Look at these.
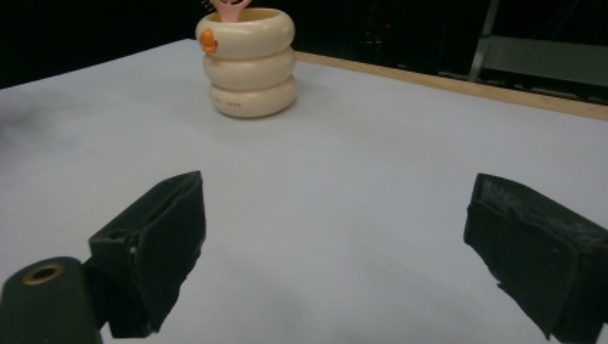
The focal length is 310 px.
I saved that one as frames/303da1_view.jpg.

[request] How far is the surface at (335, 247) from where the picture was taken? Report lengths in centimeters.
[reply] 20 centimeters
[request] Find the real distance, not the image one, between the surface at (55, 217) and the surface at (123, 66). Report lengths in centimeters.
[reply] 37 centimeters
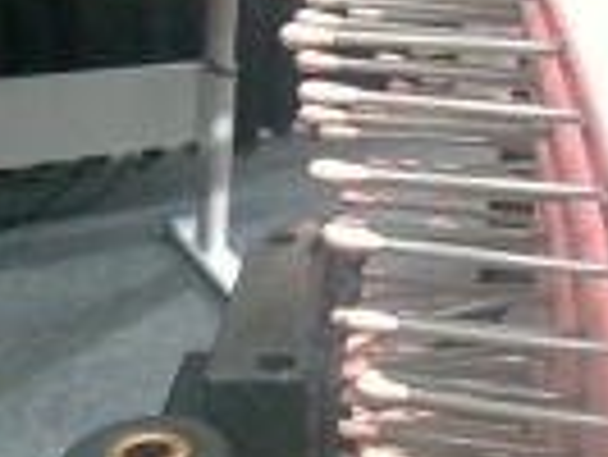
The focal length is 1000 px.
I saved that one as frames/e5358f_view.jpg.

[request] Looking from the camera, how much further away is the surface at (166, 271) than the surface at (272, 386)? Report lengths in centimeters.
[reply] 182 centimeters
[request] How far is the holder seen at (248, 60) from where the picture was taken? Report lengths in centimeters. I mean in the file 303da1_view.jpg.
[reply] 31 centimeters
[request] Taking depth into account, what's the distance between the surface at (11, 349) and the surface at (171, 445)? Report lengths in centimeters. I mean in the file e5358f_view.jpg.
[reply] 166 centimeters
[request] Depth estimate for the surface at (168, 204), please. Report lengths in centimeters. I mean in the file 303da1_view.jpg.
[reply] 7 centimeters
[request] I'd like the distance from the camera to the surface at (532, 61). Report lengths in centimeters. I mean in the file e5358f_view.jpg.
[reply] 9 centimeters
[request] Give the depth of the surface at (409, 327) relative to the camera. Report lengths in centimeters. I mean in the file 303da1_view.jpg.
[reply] 16 centimeters
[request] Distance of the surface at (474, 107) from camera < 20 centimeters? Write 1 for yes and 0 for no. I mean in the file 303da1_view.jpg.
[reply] 0
